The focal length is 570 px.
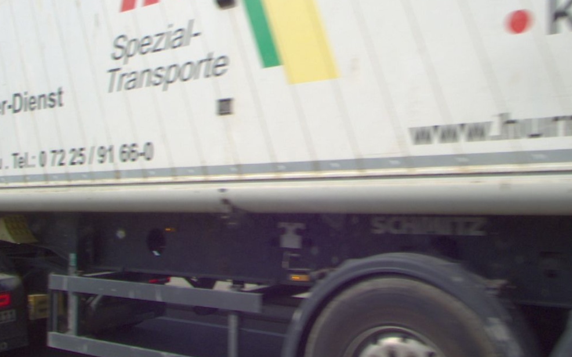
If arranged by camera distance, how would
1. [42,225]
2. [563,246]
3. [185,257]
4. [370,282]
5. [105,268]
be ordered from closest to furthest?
[563,246] < [370,282] < [185,257] < [105,268] < [42,225]

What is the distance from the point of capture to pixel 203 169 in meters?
3.36

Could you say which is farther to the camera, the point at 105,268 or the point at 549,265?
the point at 105,268

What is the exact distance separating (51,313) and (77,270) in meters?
0.83

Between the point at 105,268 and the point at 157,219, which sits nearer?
the point at 157,219

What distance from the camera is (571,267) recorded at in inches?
115

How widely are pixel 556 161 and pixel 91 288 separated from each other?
164 inches

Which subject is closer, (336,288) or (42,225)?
(336,288)

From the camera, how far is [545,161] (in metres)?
2.73

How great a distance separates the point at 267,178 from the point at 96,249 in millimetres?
2220

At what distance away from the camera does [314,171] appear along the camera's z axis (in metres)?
2.93

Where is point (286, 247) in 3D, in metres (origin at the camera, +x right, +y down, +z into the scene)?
(0.00, 0.41, 3.54)

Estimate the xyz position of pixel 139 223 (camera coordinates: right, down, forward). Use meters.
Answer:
(-1.12, 0.33, 4.38)

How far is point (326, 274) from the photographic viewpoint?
3.40m

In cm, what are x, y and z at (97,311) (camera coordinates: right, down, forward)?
(-154, 105, 465)

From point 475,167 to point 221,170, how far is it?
1470mm

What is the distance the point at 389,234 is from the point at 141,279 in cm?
195

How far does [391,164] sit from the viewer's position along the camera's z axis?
2659 millimetres

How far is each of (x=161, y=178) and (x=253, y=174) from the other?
0.70 m

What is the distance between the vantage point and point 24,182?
433cm

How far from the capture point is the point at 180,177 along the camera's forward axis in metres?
3.44

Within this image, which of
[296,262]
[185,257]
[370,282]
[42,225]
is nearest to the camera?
[370,282]

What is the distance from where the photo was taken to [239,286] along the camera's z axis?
4.21 m
